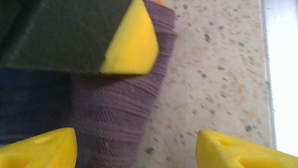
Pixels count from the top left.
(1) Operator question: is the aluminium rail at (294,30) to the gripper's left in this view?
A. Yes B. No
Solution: B. No
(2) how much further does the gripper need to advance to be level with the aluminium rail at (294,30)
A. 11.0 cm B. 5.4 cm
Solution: B. 5.4 cm
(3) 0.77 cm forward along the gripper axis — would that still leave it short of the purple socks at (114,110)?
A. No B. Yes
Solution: B. Yes
